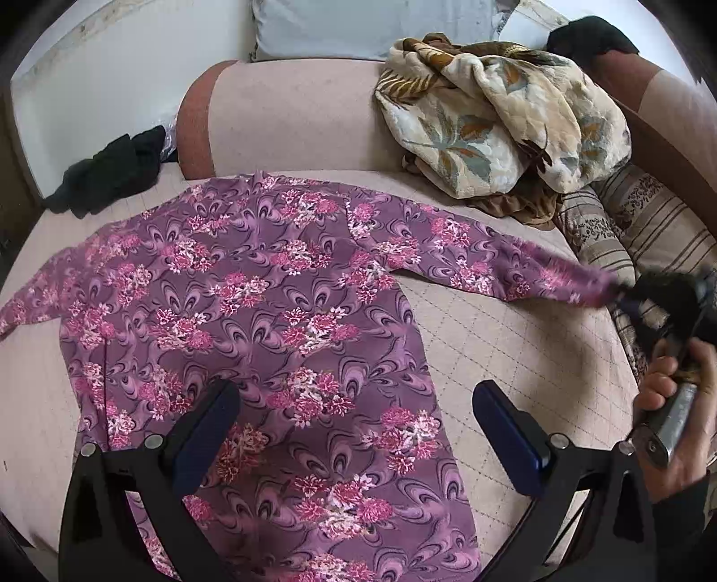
Where in the image do you see the cream leaf-patterned blanket, and how far from the camera (in centimeters)? It may not be in the frame, in which case answer 'NOT_FOUND'. x=497, y=116, 35.8 cm
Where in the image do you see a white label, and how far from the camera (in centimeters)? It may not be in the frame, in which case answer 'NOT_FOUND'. NOT_FOUND
Give a pixel on a sleeve, and its distance along the optical axis in centimeters. It may not be in the frame, in which case answer 'NOT_FOUND'. x=492, y=259, 32.9 cm
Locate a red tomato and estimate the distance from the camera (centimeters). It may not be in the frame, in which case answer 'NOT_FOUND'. NOT_FOUND
Find the pink quilted sofa seat. Give the pixel, then the depth in centimeters. It may not be in the frame, in which case answer 'NOT_FOUND'. x=515, y=340, 27.7 cm
How far back from the lens is the spot at pixel x=556, y=340? ~27.9 cm
